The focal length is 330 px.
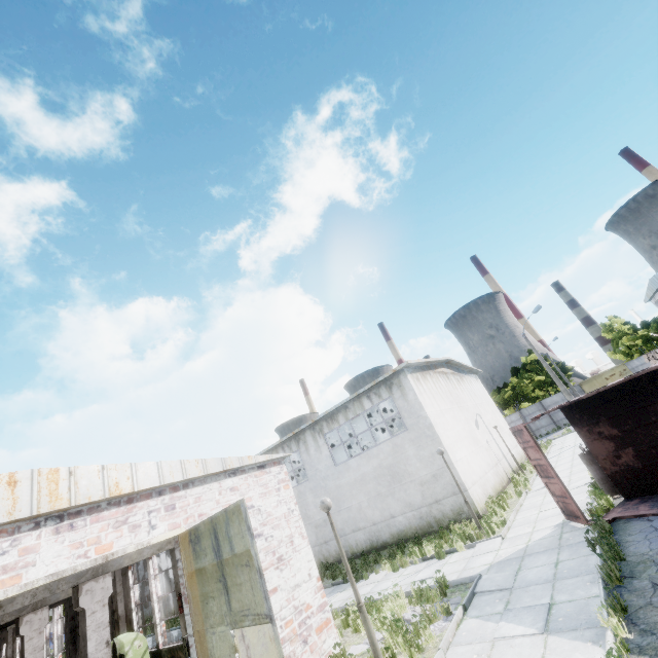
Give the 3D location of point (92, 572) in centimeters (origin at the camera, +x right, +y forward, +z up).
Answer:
(-708, 984, -727)

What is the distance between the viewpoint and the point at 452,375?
2530 centimetres

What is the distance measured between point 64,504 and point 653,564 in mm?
11149

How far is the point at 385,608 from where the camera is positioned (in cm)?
952

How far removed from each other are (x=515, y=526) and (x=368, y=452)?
27.6 feet

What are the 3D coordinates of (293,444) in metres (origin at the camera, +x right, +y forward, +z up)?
(-2.46, 22.78, -8.01)

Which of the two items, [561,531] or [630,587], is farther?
[561,531]

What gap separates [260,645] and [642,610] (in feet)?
21.3

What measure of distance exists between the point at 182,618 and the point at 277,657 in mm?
8284

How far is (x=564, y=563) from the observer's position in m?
7.96

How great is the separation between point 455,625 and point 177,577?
10235 mm

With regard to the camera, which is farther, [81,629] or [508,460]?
[508,460]

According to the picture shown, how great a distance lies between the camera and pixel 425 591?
29.2 ft

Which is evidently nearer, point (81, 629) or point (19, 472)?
point (19, 472)

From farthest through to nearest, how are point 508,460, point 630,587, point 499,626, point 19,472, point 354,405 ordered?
point 508,460, point 354,405, point 499,626, point 630,587, point 19,472

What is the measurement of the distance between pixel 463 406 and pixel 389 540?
9.89 meters

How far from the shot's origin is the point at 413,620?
816 cm

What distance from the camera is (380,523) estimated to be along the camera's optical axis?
1820cm

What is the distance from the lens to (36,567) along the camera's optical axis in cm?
536

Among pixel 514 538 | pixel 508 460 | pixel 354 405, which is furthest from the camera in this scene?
pixel 508 460

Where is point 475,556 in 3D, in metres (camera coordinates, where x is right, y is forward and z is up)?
(4.91, 11.02, -7.62)

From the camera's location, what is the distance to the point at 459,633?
704cm

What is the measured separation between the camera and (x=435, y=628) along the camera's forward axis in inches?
300
